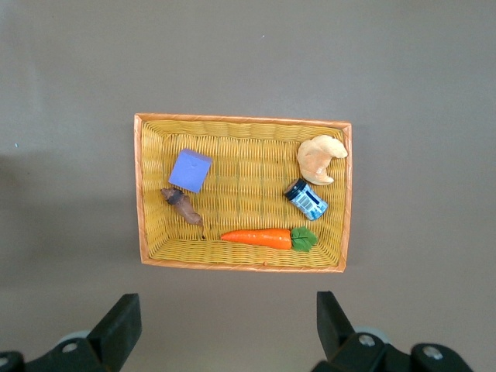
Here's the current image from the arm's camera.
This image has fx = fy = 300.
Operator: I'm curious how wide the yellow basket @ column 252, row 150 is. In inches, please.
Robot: roughly 15.5 inches
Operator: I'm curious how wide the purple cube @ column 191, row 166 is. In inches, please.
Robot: roughly 2.3 inches
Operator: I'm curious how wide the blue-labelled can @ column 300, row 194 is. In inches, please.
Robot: roughly 1.7 inches
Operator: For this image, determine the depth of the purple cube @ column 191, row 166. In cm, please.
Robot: About 54.3 centimetres.
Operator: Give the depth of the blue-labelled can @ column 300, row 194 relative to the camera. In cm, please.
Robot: About 56.6 centimetres from the camera.
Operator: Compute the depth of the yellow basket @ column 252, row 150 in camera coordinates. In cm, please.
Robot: About 59.8 centimetres.
